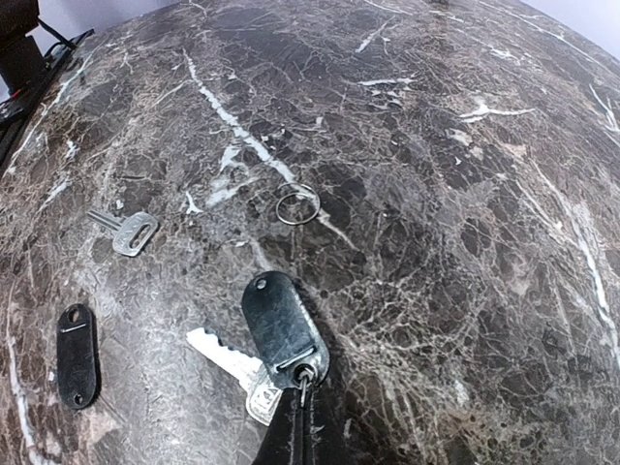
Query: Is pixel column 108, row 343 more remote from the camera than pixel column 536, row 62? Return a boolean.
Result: False
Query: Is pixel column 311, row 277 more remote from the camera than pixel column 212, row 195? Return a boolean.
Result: False
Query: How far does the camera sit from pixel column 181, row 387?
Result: 4.2 inches
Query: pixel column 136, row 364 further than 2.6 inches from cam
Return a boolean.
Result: True
